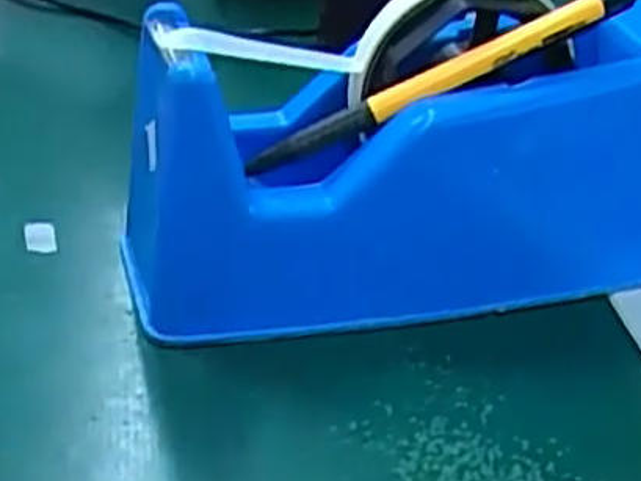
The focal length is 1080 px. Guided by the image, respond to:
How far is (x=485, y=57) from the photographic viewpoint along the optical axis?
1.184 ft

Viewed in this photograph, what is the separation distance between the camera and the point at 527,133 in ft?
1.215

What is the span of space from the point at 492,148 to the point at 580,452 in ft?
0.347

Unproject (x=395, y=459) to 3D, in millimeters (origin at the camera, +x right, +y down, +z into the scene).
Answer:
(23, 66, 323)

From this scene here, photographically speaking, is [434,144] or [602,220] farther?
[602,220]

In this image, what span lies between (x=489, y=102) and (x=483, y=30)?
34 mm

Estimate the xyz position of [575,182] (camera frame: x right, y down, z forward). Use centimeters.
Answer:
(9.3, -2.1, 38.8)

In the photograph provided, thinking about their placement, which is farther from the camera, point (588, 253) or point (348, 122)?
point (588, 253)

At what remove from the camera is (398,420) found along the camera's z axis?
339mm

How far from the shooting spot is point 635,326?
0.397 metres

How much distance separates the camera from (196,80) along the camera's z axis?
322 mm

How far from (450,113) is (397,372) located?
0.087m

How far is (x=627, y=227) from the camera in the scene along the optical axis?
40.3 cm

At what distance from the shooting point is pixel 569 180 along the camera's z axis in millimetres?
388

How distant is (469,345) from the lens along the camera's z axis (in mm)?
374

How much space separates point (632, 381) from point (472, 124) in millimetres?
105

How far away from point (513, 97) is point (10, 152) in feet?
0.823

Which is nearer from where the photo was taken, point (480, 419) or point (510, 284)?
point (480, 419)

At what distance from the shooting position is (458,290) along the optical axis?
387mm

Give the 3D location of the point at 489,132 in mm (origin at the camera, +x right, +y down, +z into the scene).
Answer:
(57, -37, 362)
